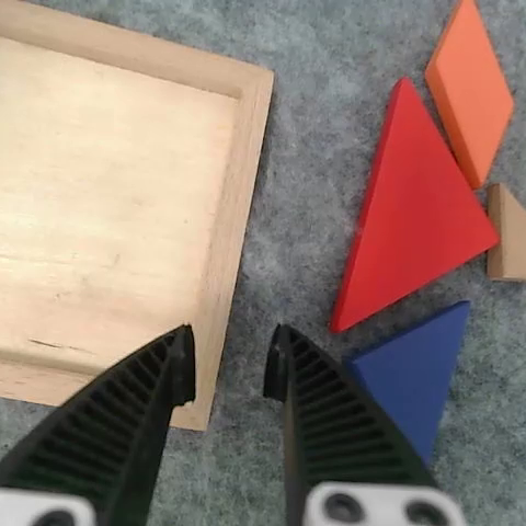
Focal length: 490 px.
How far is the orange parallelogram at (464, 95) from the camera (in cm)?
19.6
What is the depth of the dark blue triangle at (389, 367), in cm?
16.3
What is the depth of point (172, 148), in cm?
17.1
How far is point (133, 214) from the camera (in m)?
0.165
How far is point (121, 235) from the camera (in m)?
0.164
